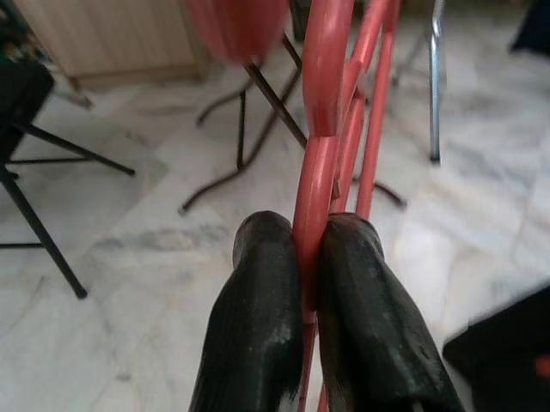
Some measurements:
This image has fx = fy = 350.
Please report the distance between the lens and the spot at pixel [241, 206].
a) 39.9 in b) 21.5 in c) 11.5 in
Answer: a
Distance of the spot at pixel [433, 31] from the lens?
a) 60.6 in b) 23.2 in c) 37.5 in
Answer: c
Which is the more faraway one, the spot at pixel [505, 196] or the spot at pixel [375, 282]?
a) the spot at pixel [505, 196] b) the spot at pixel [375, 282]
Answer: a
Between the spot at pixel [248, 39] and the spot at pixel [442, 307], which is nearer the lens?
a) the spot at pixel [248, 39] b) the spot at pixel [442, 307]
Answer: a
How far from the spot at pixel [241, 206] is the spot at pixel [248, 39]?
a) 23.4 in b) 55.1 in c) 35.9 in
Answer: c
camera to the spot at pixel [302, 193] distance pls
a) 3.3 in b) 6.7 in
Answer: a
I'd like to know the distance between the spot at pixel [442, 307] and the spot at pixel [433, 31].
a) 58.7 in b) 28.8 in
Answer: b
